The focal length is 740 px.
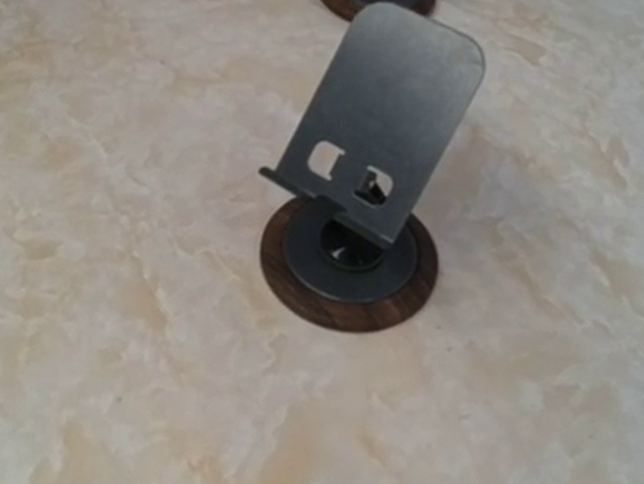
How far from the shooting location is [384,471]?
1.060 feet

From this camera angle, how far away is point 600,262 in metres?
0.41

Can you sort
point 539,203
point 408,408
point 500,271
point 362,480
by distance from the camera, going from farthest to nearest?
point 539,203
point 500,271
point 408,408
point 362,480

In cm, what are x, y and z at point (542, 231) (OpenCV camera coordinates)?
(12.7, -0.6, 42.3)

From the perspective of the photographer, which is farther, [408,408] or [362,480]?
[408,408]

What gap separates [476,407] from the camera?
0.35 meters

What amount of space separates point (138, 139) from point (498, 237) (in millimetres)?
219

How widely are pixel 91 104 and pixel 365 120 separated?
8.18 inches

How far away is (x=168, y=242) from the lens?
0.39 metres

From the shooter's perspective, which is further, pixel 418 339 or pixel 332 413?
pixel 418 339

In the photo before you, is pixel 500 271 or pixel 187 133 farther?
pixel 187 133

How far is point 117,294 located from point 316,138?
0.13 meters

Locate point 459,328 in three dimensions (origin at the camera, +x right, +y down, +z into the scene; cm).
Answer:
(7.0, 4.4, 37.6)

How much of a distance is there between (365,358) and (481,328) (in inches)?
2.52

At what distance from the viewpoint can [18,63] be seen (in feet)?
1.55

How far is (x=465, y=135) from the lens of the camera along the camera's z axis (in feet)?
1.54

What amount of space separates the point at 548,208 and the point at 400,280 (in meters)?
0.12

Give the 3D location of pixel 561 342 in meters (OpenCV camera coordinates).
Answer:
(0.123, 0.052, 0.376)

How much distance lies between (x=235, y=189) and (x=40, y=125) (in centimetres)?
13.3

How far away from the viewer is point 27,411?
0.32 metres

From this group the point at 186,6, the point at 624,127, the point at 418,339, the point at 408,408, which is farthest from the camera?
the point at 186,6

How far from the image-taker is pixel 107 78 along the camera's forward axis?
470 mm

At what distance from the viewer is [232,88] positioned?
1.559 ft
